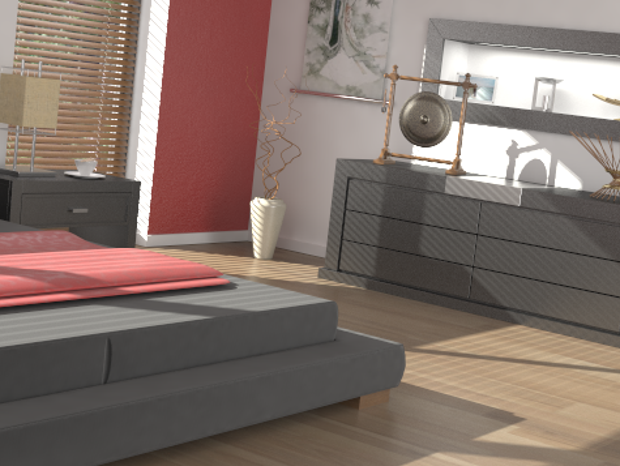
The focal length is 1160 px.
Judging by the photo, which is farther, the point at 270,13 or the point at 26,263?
the point at 270,13

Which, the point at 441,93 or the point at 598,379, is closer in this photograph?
the point at 598,379

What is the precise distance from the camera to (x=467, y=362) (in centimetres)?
430

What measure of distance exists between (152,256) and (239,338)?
0.63 metres

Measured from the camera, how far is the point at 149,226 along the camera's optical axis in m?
6.26

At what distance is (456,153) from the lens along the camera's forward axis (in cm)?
564

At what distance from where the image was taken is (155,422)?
9.17 feet

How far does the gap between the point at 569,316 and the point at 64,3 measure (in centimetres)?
289

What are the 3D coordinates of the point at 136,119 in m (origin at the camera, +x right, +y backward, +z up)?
(-0.91, -6.28, 0.60)

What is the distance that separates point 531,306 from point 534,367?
83cm

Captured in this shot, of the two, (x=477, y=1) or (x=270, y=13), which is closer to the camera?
(x=477, y=1)

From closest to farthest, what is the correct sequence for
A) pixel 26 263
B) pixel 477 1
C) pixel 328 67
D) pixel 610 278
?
pixel 26 263 → pixel 610 278 → pixel 477 1 → pixel 328 67

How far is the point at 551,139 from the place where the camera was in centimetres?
564

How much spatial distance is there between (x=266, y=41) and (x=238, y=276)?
171 cm

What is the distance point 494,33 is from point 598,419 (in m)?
2.67

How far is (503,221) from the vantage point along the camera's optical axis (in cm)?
519

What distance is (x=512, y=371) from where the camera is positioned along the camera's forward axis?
4220 millimetres

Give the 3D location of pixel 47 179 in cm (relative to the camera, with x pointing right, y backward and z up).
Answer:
(-110, -505, 23)

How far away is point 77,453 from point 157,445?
0.25 metres

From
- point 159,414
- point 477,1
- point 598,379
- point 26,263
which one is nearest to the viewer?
point 159,414

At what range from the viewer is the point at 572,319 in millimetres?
4996

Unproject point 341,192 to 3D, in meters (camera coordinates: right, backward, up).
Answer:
(0.16, -5.75, 0.20)

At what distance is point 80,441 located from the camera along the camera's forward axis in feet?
8.60
